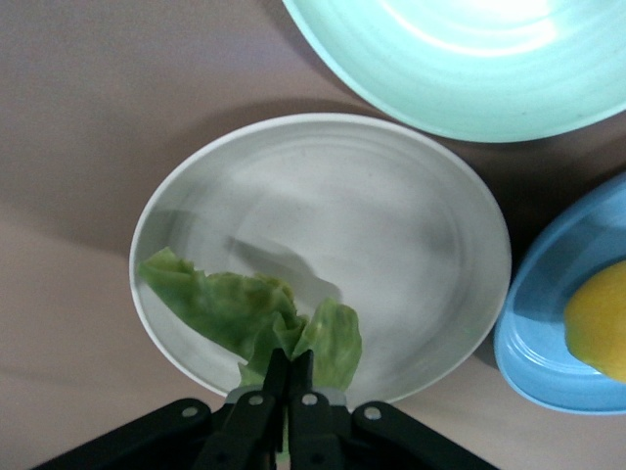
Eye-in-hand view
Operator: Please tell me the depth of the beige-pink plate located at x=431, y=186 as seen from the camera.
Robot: 18.2 centimetres
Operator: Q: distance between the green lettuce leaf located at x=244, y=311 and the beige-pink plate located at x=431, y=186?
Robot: 10.5 centimetres
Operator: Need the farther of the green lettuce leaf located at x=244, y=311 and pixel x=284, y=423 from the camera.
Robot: the green lettuce leaf located at x=244, y=311
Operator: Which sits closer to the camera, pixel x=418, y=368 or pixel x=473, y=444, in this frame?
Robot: pixel x=418, y=368
